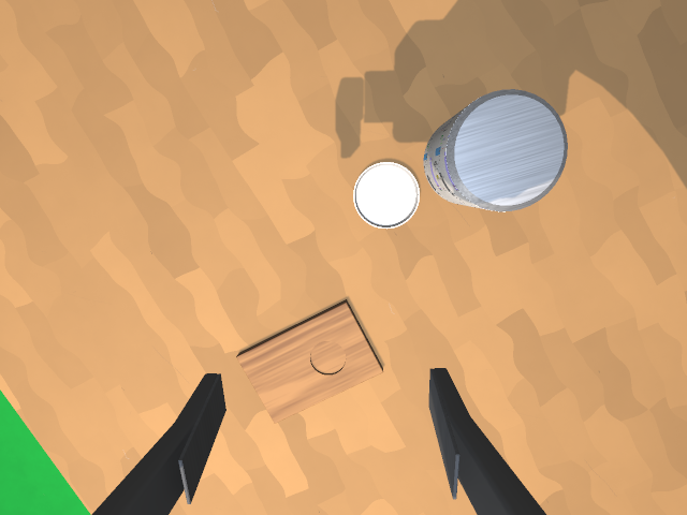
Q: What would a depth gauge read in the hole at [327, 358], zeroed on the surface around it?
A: 0.3 cm
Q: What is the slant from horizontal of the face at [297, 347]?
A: 0 deg
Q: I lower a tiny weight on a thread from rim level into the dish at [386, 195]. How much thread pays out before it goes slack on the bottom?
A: 0.7 cm
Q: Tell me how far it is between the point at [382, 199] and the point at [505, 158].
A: 13.1 cm
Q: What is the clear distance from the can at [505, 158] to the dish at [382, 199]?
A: 0.9 cm
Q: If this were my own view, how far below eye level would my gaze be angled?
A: 81 deg
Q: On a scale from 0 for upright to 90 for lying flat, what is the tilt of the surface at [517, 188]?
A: 90 deg
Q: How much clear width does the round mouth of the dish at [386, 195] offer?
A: 5.4 cm
